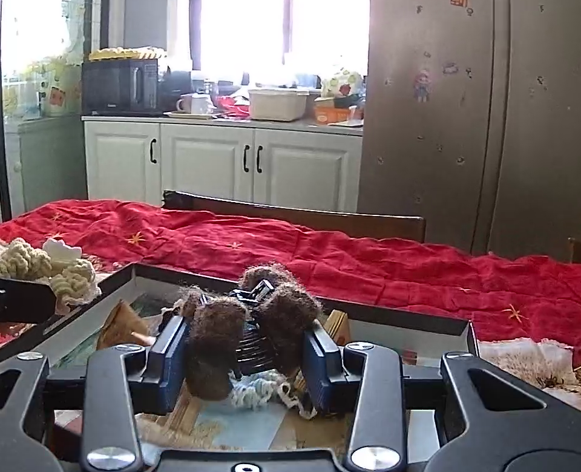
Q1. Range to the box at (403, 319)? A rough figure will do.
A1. Approx. 0.4 metres.

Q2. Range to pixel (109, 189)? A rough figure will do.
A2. Approx. 2.1 metres.

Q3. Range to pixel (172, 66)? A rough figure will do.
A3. Approx. 2.0 metres.

